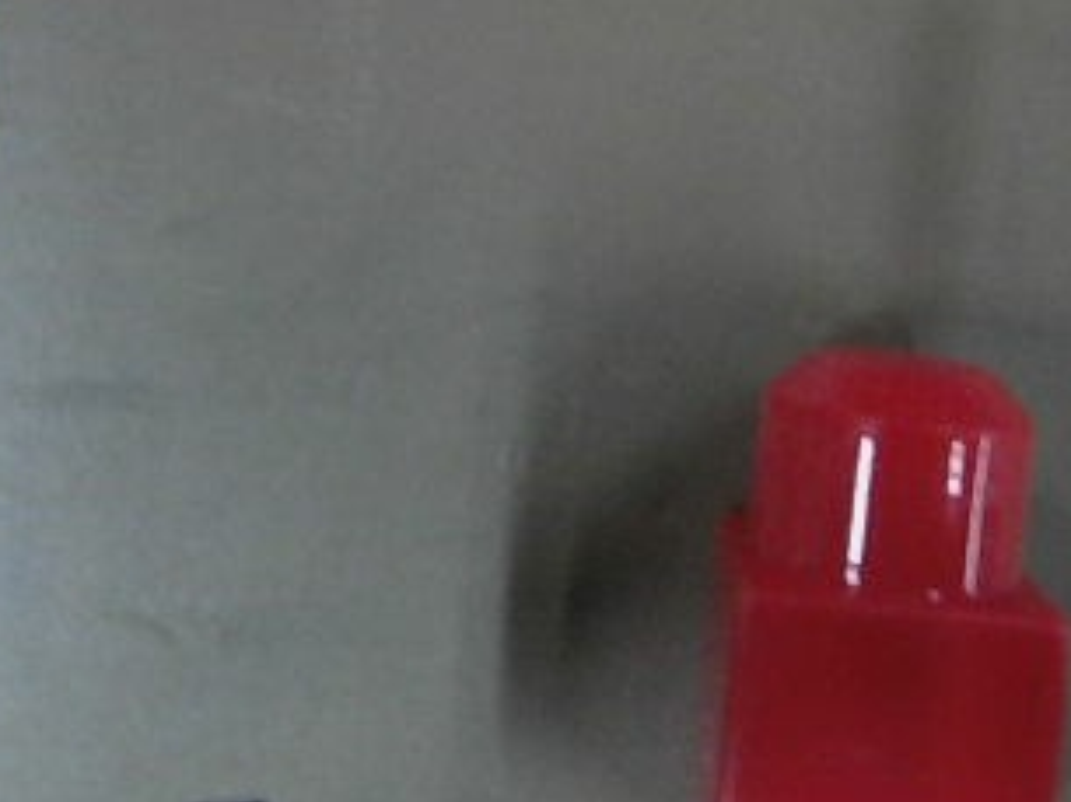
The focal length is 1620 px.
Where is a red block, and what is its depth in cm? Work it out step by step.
Location: (897, 653)
Edge pixels: (726, 669), (1065, 685)
Size in the image = √((1065 − 726)² + (685 − 669)²) = 339 px
Real size ≈ 3.1 cm
Depth = focal length × real size / size in the image = 1620 × 3.1 / 339 = 14.8 cm
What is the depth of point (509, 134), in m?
0.173
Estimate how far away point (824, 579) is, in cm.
15.0
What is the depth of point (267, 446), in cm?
17.6
